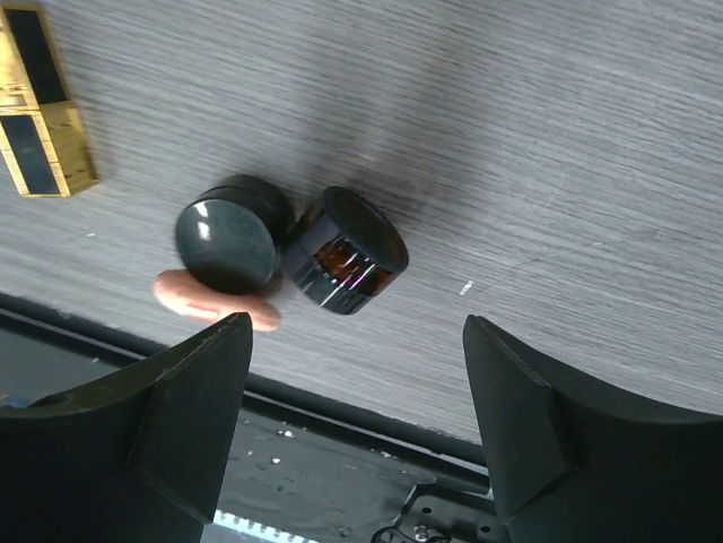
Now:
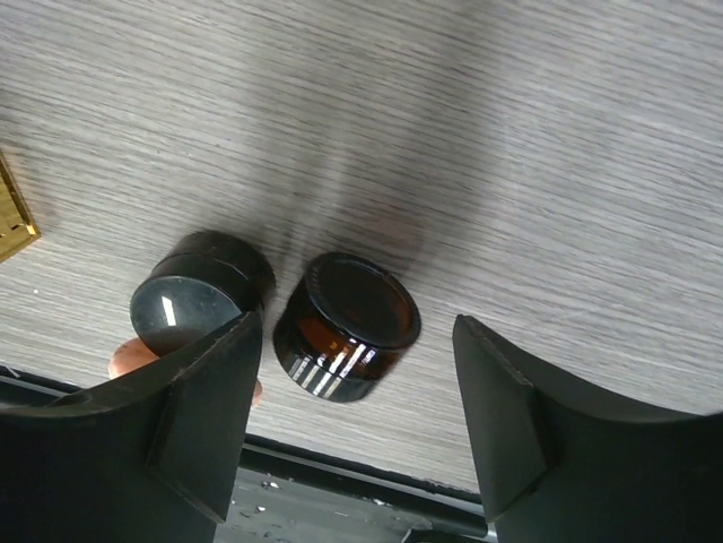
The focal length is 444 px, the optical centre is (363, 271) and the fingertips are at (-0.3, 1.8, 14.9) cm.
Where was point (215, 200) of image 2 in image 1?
[247, 147]
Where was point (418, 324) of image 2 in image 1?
[406, 253]
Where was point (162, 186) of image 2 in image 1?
[204, 134]
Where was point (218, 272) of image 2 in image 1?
[248, 199]
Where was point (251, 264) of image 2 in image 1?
[275, 199]
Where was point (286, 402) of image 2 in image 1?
[302, 343]
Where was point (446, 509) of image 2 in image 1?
[451, 466]
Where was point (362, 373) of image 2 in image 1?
[358, 287]
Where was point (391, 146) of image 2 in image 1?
[395, 95]
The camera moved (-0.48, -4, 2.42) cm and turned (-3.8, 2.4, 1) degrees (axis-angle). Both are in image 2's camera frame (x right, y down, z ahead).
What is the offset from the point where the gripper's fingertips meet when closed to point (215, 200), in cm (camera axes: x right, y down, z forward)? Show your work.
Match in image 1: (247, 147)
Lens distortion: small
Corrected for the turn = (247, 147) rotated by (3.8, -2.4, -1) degrees = (222, 115)
Shift in y = 115 - 200 = -85 px
Pixels from centre = 115 - 271 = -156 px
Depth = (focal length · move down - pixels from centre · move ahead) / shift = (444 · (-4) - (-156) · 2.42) / (-85) = (-1776 - (-377.52)) / (-85) = -1398.48 / (-85) = 16.5 cm
Right of the camera = (x - centre x) · depth / focal length = (215 - 363) · 16.5 / 444 = -5.5 cm
Down from the camera = (y - centre y) · depth / focal length = (200 - 271) · 16.5 / 444 = -2.6 cm
Offset = (right, down, depth) - fingertips = (-5.5, -2.6, 16.5) - (-0.3, 1.8, 14.9) = (-5.2, -4.4, 1.6) cm
Between the fingers? no
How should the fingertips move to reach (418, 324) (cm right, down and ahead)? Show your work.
Match in image 1: (406, 253)
Lens distortion: small
Corrected for the turn = (406, 253) rotated by (3.8, -2.4, -1) degrees = (387, 223)
Shift in y = 223 - 324 = -101 px
Pixels from centre = 223 - 271 = -48 px
Depth = (focal length · move down - pixels from centre · move ahead) / shift = (444 · (-4) - (-48) · 2.42) / (-101) = (-1776 - (-116.16)) / (-101) = -1659.84 / (-101) = 16.4 cm
Right of the camera = (x - centre x) · depth / focal length = (418 - 363) · 16.4 / 444 = 2.0 cm
Down from the camera = (y - centre y) · depth / focal length = (324 - 271) · 16.4 / 444 = 2.0 cm
Offset = (right, down, depth) - fingertips = (2.0, 2.0, 16.4) - (-0.3, 1.8, 14.9) = (2.3, 0.2, 1.5) cm
Between the fingers? maybe
